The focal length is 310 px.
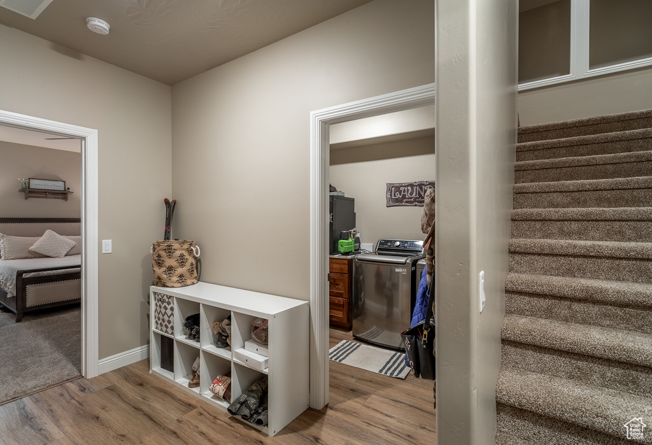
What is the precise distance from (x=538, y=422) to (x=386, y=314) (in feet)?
7.27

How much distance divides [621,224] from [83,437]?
3.32m

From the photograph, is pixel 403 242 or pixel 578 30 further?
pixel 403 242

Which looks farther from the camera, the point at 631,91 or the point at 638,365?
the point at 631,91

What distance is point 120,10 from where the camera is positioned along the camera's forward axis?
2.07 m

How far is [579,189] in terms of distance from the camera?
190cm

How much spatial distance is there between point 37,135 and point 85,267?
3.94 meters

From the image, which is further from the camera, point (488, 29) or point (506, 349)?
point (506, 349)

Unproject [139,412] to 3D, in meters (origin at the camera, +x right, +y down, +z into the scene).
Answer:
(-1.28, 1.30, 2.16)

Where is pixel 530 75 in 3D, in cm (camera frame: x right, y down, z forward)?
(189, -136, 291)

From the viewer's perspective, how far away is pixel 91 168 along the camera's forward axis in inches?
104

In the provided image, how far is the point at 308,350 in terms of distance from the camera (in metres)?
2.28

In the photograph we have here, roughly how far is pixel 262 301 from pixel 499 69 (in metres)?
1.97

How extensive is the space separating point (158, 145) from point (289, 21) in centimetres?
182

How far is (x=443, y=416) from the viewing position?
0.88 metres

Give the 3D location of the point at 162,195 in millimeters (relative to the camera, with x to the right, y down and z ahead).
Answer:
(-1662, -271, 3193)

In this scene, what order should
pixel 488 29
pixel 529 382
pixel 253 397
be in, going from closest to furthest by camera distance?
pixel 488 29
pixel 529 382
pixel 253 397

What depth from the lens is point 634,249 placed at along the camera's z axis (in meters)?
1.48

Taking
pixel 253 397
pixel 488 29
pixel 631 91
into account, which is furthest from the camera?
pixel 631 91

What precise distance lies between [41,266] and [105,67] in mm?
3268

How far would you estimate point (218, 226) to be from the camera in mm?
2895

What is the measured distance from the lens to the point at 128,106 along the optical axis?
115 inches

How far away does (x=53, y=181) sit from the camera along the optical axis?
231 inches
